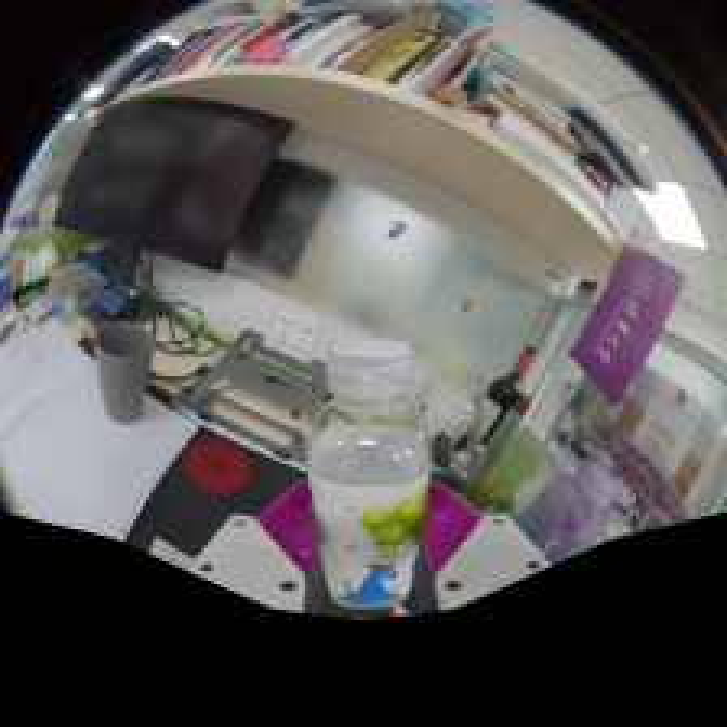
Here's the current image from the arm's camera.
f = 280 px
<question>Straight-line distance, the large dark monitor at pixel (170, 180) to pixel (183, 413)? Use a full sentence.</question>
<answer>The distance of the large dark monitor at pixel (170, 180) from pixel (183, 413) is about 17 inches.</answer>
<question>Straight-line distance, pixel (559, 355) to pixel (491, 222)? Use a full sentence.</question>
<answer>The distance of pixel (559, 355) from pixel (491, 222) is about 12 inches.</answer>
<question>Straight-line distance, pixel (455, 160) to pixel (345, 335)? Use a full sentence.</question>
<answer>The distance of pixel (455, 160) from pixel (345, 335) is about 15 inches.</answer>
